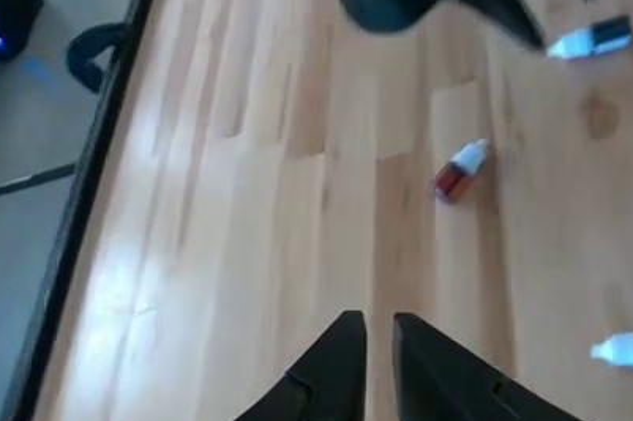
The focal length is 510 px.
Question: i need the depth for the red-capped bottle located at (x=463, y=169)
Answer in centimetres.
Answer: Around 32 cm.

Question: left or right to line up w/ the red-capped bottle located at (x=463, y=169)?
Answer: Right.

